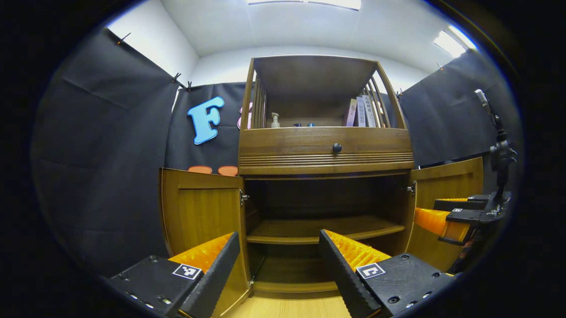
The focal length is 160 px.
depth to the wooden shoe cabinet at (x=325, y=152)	42.5 cm
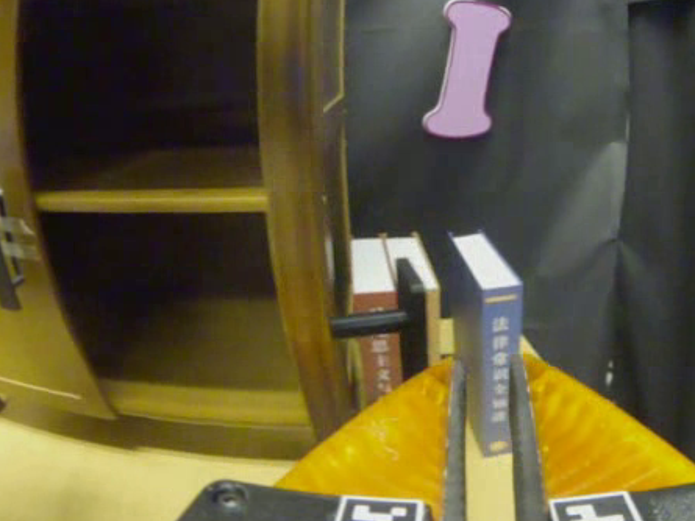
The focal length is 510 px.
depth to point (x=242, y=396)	70.0 cm
